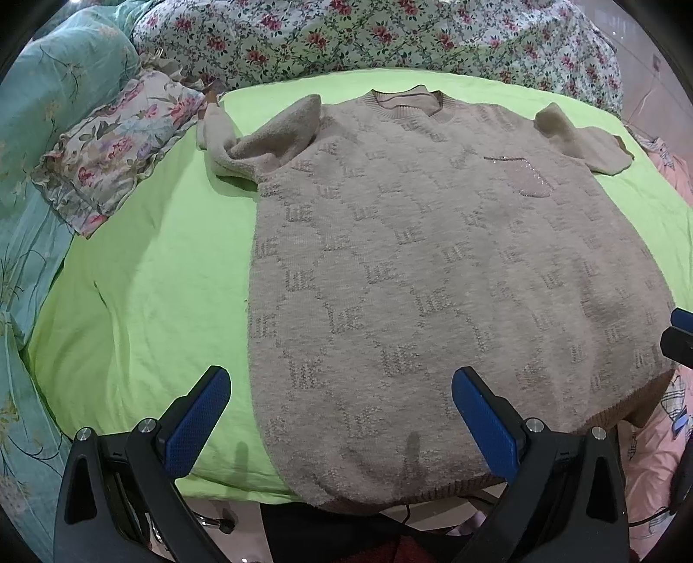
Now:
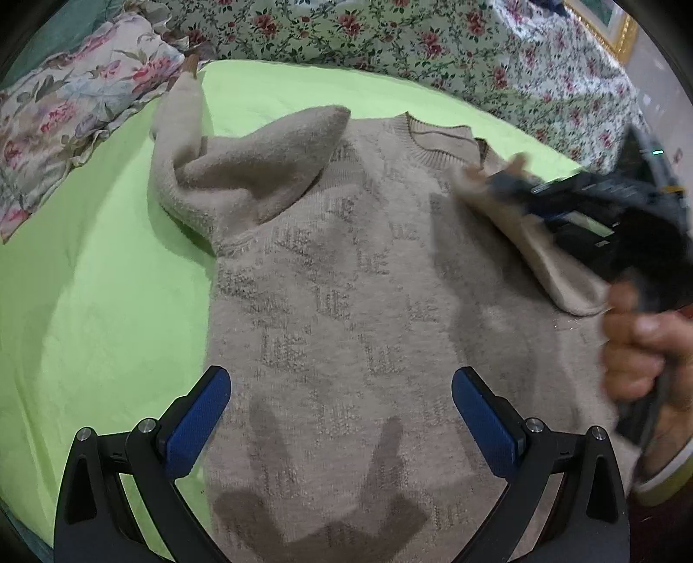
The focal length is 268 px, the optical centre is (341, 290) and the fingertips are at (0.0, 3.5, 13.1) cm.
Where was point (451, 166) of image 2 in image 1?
[410, 113]
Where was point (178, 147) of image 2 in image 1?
[224, 140]
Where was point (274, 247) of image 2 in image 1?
[290, 169]
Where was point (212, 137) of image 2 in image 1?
[242, 137]
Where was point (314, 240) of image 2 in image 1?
[313, 163]
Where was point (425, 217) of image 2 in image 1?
[393, 145]
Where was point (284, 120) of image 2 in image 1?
[284, 111]
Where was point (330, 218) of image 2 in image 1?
[321, 153]
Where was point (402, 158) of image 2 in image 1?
[373, 119]
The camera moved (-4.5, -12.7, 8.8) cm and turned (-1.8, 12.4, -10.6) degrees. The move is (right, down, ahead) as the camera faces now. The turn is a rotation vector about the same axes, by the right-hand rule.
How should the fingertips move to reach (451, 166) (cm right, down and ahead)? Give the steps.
In image 1: (410, 113)
Lens distortion: too large to triangulate
Estimated depth ≈ 26.5 cm
Right of the camera ≈ 12.6 cm
Down from the camera ≈ -14.2 cm
From the fingertips = (right, down, depth) - fingertips = (12.6, -14.2, 26.5) - (0.0, 3.5, 13.1) = (12.6, -17.7, 13.4) cm
Between the fingers? no
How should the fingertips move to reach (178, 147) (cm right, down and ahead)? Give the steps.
In image 1: (224, 140)
Lens distortion: too large to triangulate
Estimated depth ≈ 16.3 cm
Right of the camera ≈ -13.1 cm
Down from the camera ≈ -11.5 cm
From the fingertips = (right, down, depth) - fingertips = (-13.1, -11.5, 16.3) - (0.0, 3.5, 13.1) = (-13.1, -15.0, 3.2) cm
Between the fingers? no
